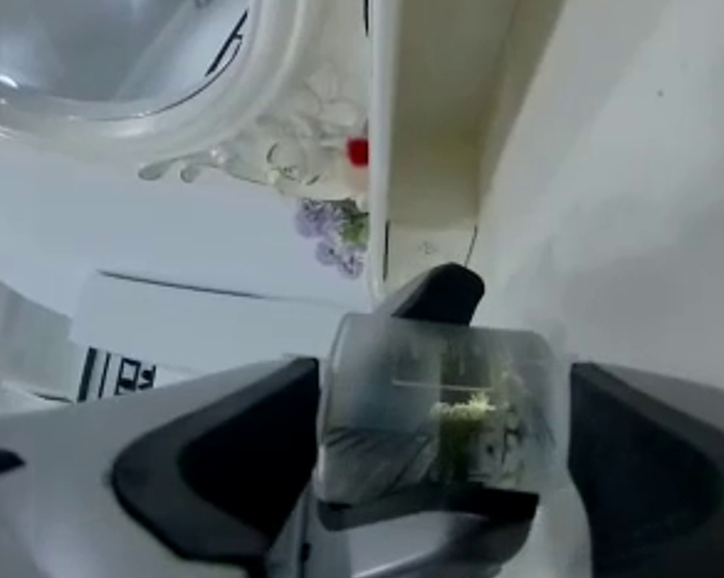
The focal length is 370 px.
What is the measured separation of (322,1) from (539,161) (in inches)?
7.28

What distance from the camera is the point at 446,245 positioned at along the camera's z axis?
31.6cm

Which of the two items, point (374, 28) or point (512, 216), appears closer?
point (374, 28)

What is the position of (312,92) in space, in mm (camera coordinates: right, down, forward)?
(-50, -172, 304)

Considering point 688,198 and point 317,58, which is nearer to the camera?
point 688,198

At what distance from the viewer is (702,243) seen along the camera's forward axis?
0.067 meters

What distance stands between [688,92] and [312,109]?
1.040 ft

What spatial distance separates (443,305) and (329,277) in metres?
0.817

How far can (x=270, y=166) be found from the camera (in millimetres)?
418

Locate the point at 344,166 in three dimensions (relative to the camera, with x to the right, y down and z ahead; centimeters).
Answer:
(-2.2, -13.1, 39.4)

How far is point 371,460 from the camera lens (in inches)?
4.08

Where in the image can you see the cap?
[436,413]

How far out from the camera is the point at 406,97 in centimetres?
27.3

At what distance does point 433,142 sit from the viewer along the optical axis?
12.18 inches

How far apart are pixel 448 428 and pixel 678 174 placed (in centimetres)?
9.7

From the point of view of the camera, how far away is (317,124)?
1.125 ft

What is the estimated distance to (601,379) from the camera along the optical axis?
0.076 m

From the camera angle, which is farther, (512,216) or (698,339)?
(512,216)
